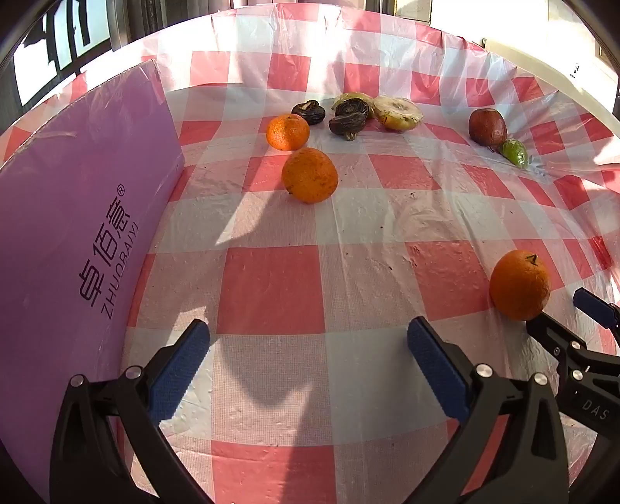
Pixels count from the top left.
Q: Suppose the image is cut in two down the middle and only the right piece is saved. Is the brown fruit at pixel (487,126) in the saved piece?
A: yes
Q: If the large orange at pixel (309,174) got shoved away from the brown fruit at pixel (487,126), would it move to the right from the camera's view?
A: no
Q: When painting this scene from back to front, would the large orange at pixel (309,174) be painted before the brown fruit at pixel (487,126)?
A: no
